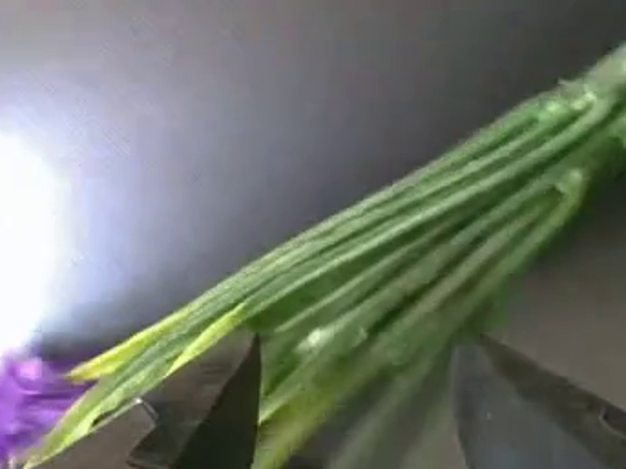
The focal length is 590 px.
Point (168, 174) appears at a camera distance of 11.7 centimeters.
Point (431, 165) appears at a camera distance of 9.9 centimeters.
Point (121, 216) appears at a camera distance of 12.7 centimeters.
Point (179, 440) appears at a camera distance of 6.3 centimeters.
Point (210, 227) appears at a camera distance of 12.1 centimeters.
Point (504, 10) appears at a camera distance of 8.3 centimeters.
